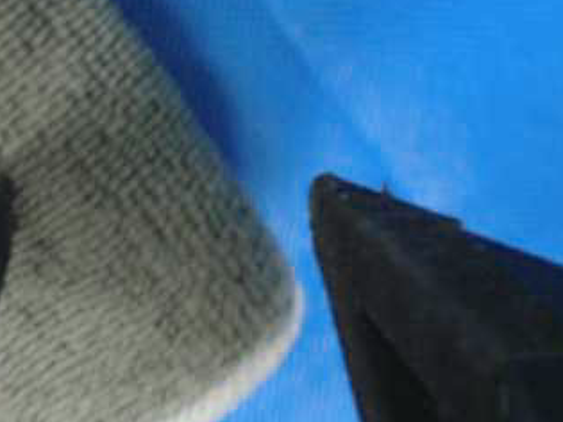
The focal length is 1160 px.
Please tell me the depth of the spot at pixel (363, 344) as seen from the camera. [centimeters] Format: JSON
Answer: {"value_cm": 14.1}
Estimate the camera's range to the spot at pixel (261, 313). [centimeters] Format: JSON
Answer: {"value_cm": 17.8}
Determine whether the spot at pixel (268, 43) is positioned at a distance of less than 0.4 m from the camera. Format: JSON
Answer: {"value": true}
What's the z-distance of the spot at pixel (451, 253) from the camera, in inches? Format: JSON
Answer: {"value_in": 4.8}
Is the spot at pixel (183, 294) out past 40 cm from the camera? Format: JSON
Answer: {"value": false}
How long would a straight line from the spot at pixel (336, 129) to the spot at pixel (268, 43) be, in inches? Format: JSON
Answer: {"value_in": 0.7}
